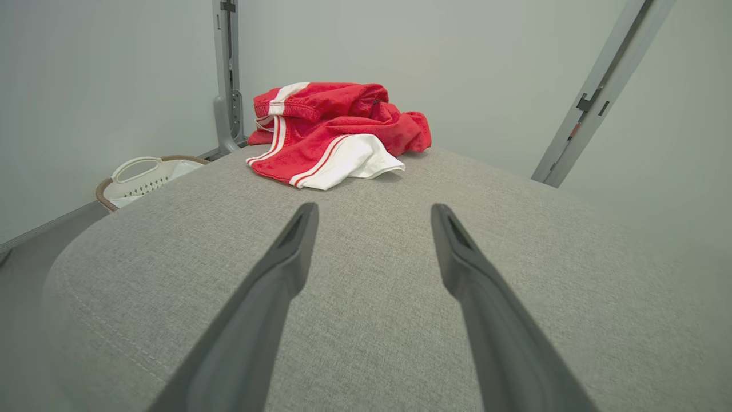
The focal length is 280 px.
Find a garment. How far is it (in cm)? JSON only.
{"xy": [337, 131], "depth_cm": 36.9}
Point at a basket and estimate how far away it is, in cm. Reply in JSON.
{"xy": [137, 177], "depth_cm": 63.2}
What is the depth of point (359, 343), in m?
0.196
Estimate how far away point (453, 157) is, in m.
0.485
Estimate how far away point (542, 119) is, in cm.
68.3
